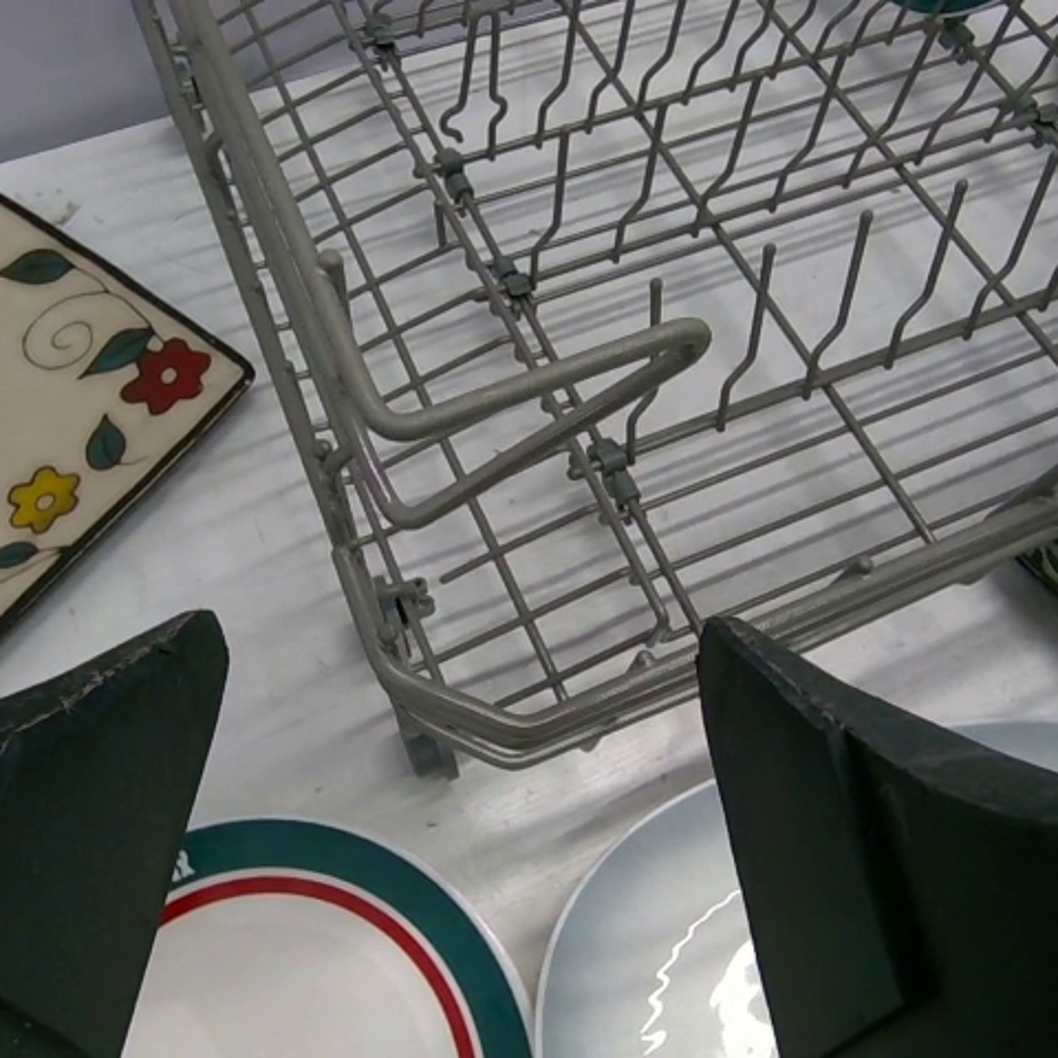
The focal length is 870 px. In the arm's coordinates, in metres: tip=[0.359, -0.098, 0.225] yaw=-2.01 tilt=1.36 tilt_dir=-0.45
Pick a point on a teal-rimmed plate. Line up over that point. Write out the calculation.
Teal-rimmed plate: pixel (311, 942)
Going straight down, the gripper lands at: (464, 761)
Error right in the image: about -0.056 m
Error up in the image: about -0.041 m
Image right, in the arm's axes = (cos(yaw), sin(yaw)) = (cos(-2.01), sin(-2.01)) = (-0.425, -0.905)
Image up, in the arm's axes = (-sin(yaw), cos(yaw)) = (0.905, -0.425)
Move = error right * image right + error up * image up = -0.056 * (-0.425, -0.905) + (-0.041) * (0.905, -0.425) = (-0.013, 0.068) m
Target = tip + move = (0.359, -0.098) + (-0.013, 0.068) = (0.346, -0.030) m
Length of the move = sqrt((-0.013)^2 + 0.068^2) = 0.069 m
Lined up before moving (within 0.02 m)? 0.069 >= 0.02, so no
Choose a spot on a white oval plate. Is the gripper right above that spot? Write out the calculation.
White oval plate: pixel (649, 964)
Going straight down, the gripper lands at: (464, 761)
Error right in the image: about 0.065 m
Error up in the image: about -0.048 m
Image right, in the arm's axes = (cos(yaw), sin(yaw)) = (cos(-2.01), sin(-2.01)) = (-0.425, -0.905)
Image up, in the arm's axes = (-sin(yaw), cos(yaw)) = (0.905, -0.425)
Move = error right * image right + error up * image up = 0.065 * (-0.425, -0.905) + (-0.048) * (0.905, -0.425) = (-0.071, -0.038) m
Target = tip + move = (0.359, -0.098) + (-0.071, -0.038) = (0.288, -0.136) m
Length of the move = sqrt((-0.071)^2 + (-0.038)^2) = 0.081 m
Lined up (within 0.02 m)? 0.081 >= 0.02, so no
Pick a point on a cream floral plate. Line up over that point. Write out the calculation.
Cream floral plate: pixel (3, 391)
Going straight down, the gripper lands at: (464, 761)
Error right in the image: about -0.225 m
Error up in the image: about 0.198 m
Image right, in the arm's axes = (cos(yaw), sin(yaw)) = (cos(-2.01), sin(-2.01)) = (-0.425, -0.905)
Image up, in the arm's axes = (-sin(yaw), cos(yaw)) = (0.905, -0.425)
Move = error right * image right + error up * image up = -0.225 * (-0.425, -0.905) + 0.198 * (0.905, -0.425) = (0.275, 0.119) m
Target = tip + move = (0.359, -0.098) + (0.275, 0.119) = (0.634, 0.021) m
Length of the move = sqrt(0.275^2 + 0.119^2) = 0.300 m
Lined up before moving (within 0.02 m)? 0.300 >= 0.02, so no
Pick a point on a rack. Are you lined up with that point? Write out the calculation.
Rack: pixel (776, 314)
Going straight down, the gripper lands at: (464, 761)
Error right in the image: about 0.150 m
Error up in the image: about 0.242 m
Image right, in the arm's axes = (cos(yaw), sin(yaw)) = (cos(-2.01), sin(-2.01)) = (-0.425, -0.905)
Image up, in the arm's axes = (-sin(yaw), cos(yaw)) = (0.905, -0.425)
Move = error right * image right + error up * image up = 0.150 * (-0.425, -0.905) + 0.242 * (0.905, -0.425) = (0.155, -0.239) m
Target = tip + move = (0.359, -0.098) + (0.155, -0.239) = (0.514, -0.337) m
Length of the move = sqrt(0.155^2 + (-0.239)^2) = 0.285 m
Lined up (within 0.02 m)? 0.285 >= 0.02, so no
